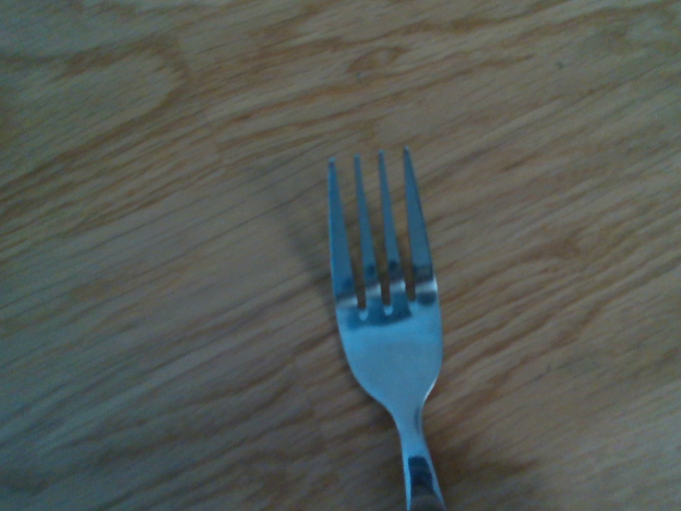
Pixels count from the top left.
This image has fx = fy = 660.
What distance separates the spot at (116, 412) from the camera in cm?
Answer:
17.0
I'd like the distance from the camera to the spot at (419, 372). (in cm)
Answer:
17.0
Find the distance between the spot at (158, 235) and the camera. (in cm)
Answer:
18.1
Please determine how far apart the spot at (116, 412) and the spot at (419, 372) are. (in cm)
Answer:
7.8
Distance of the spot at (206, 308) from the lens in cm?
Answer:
17.7
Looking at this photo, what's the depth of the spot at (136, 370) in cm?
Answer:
17.3
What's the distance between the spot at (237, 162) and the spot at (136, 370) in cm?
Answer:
6.2
